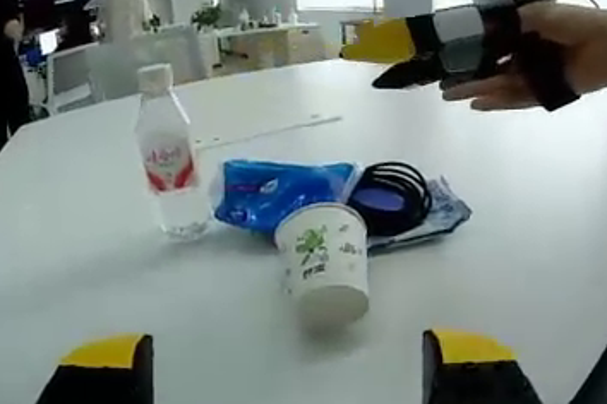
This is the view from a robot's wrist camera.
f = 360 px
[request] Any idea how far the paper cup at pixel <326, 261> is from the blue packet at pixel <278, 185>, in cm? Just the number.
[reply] 12.8
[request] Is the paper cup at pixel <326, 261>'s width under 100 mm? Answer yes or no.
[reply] yes
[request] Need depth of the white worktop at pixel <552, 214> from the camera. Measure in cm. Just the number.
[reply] 34.2
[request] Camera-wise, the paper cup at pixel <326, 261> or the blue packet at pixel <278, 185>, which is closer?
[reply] paper cup
